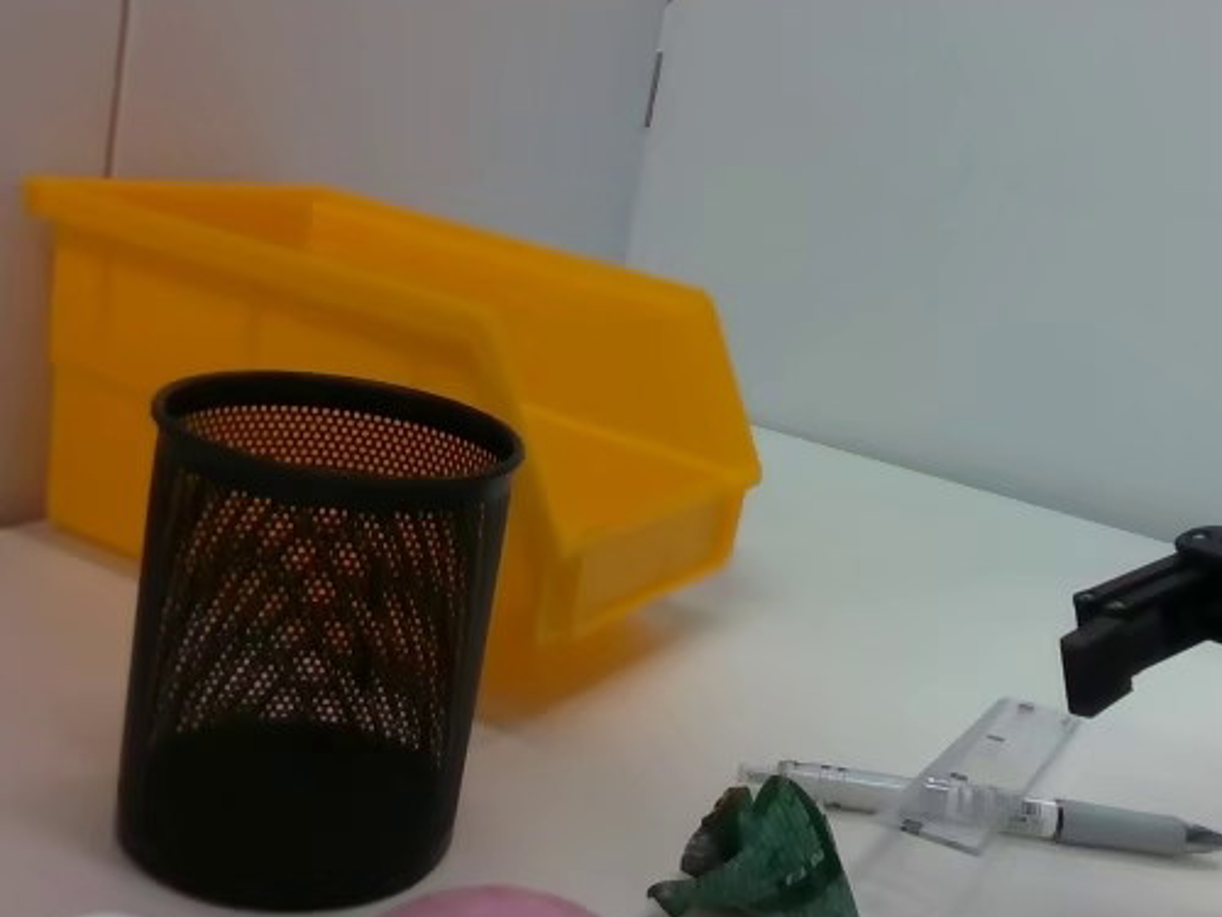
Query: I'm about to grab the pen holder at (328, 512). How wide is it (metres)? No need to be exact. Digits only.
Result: 0.07
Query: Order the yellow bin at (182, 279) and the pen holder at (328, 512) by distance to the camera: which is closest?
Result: pen holder
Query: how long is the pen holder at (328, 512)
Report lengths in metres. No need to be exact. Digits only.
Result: 0.13
